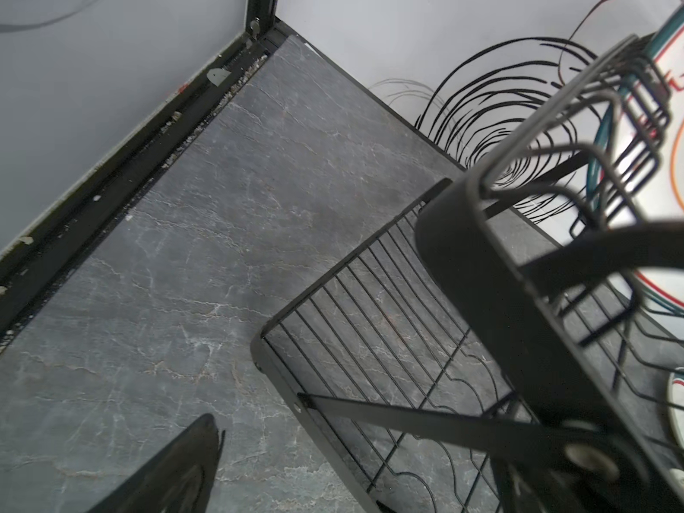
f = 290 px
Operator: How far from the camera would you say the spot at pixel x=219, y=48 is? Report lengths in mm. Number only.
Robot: 391
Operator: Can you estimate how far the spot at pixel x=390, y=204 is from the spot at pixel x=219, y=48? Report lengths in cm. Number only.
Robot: 29.4
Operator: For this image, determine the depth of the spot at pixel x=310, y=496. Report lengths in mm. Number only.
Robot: 241
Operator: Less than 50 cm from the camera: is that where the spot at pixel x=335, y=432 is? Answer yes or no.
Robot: Yes
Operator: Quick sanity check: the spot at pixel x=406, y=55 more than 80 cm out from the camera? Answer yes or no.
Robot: No
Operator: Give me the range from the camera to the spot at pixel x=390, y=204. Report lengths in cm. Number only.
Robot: 38.5
